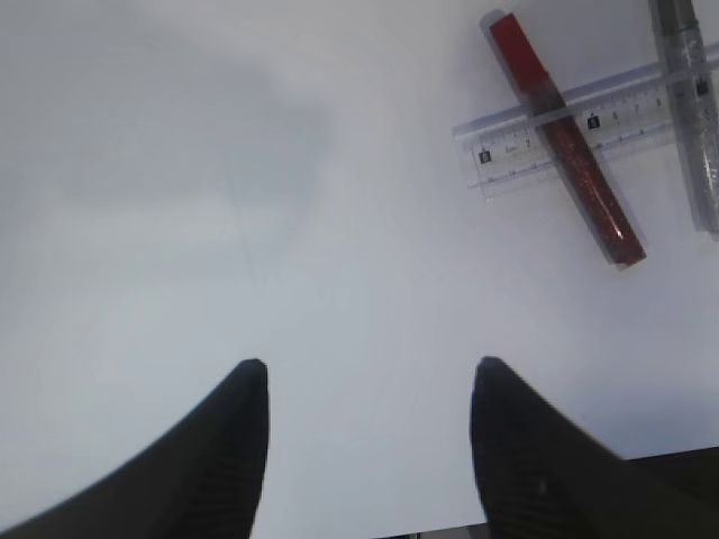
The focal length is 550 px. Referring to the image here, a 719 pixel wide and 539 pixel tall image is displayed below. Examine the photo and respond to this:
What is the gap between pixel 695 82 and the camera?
24.8 centimetres

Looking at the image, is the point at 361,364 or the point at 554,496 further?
the point at 361,364

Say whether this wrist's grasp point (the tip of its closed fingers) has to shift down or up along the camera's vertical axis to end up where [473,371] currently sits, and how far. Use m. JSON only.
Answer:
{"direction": "down", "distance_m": 0.030}

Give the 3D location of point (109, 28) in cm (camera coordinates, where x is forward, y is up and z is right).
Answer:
(24.9, 9.9, -11.2)

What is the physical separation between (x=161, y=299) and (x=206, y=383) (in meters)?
0.048

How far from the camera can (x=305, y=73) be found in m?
0.255

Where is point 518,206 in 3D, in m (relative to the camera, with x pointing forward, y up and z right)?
(0.268, 0.022, 0.076)

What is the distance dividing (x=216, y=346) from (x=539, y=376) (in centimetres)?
16.5

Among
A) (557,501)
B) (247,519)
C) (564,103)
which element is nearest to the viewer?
(557,501)

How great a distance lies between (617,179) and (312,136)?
147 mm

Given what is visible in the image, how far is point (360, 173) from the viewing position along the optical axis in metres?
0.264

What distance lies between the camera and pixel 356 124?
0.851ft

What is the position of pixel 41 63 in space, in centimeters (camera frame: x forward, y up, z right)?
(25.0, 8.4, -14.3)

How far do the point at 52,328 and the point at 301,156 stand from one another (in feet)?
0.488

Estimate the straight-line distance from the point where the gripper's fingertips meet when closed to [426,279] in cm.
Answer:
15.8

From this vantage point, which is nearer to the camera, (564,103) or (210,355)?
(564,103)

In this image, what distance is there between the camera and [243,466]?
99 millimetres

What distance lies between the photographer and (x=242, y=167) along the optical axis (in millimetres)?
261

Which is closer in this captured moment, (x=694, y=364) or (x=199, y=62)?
(x=199, y=62)

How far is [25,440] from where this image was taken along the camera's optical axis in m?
0.284

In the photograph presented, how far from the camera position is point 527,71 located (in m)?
0.246

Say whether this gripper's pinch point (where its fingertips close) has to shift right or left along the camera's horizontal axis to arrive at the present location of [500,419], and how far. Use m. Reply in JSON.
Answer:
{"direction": "right", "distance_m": 0.022}

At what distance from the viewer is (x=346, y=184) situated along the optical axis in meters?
0.264

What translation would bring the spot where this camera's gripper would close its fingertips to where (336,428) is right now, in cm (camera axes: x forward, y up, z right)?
(16.7, -6.0, -1.5)

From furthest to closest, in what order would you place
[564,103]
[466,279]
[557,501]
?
[466,279] → [564,103] → [557,501]

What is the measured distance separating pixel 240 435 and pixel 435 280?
187 millimetres

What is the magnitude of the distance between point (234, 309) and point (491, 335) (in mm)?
130
